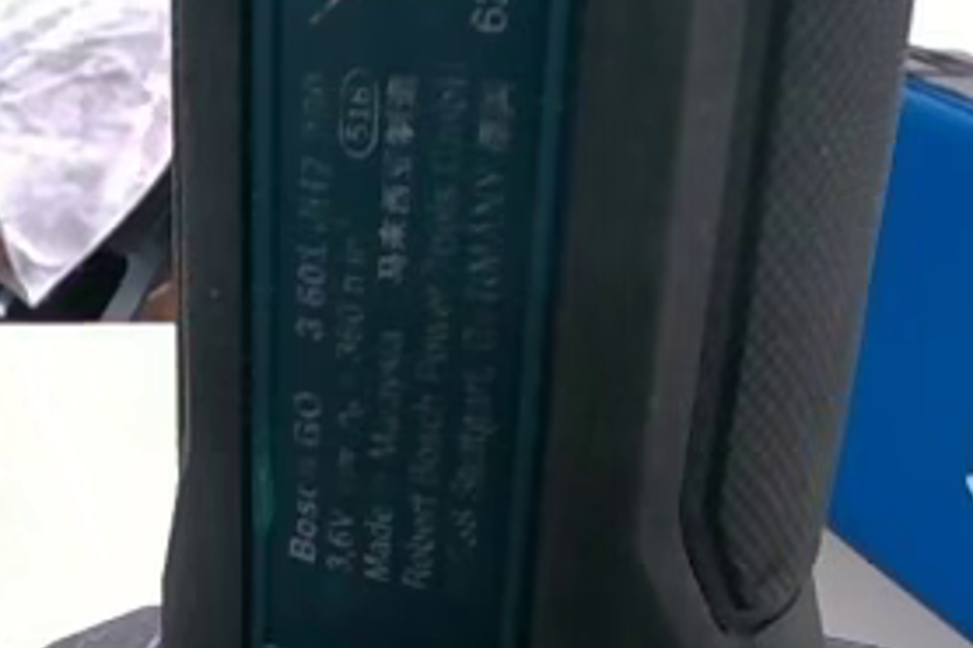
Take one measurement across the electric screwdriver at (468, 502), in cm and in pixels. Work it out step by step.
Real span ≈ 3.2 cm
Edges: (181, 500), (825, 505)
Span in the image = √((825 - 181)² + (505 - 500)²) = 644 px
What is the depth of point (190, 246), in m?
0.065
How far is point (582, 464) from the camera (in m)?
0.060
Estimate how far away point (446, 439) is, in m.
0.061
